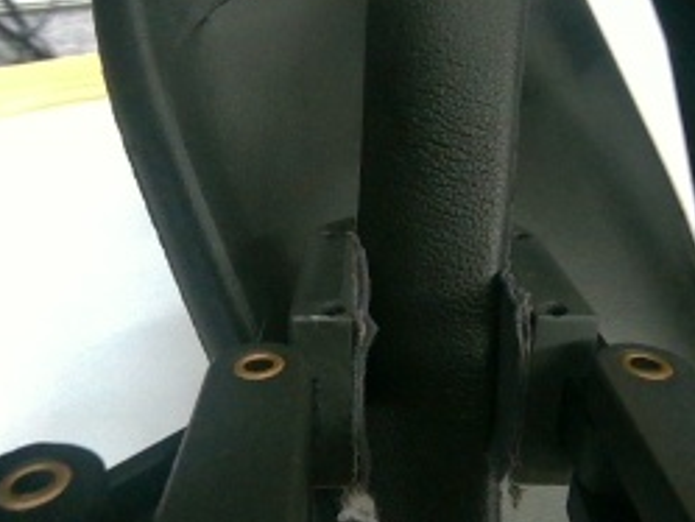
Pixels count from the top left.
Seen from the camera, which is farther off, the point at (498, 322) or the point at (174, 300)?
The point at (174, 300).

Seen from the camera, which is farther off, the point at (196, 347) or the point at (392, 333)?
The point at (196, 347).

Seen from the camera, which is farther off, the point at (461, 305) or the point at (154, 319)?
The point at (154, 319).

